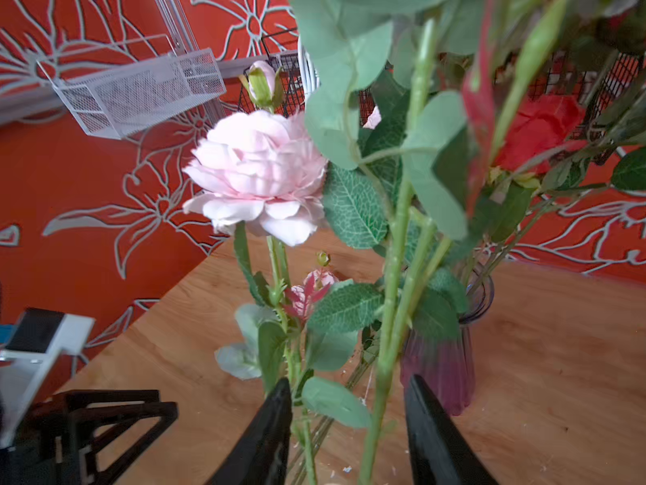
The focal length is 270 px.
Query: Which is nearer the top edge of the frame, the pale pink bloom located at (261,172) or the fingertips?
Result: The pale pink bloom located at (261,172).
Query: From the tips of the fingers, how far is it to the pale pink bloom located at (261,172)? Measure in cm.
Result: 8.2 cm.
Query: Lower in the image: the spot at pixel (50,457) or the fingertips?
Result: The spot at pixel (50,457).
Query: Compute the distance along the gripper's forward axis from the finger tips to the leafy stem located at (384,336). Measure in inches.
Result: 0.8 in.
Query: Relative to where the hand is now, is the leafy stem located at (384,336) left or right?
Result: Right.
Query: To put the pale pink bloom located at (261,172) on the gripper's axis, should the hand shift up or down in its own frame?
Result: Up.
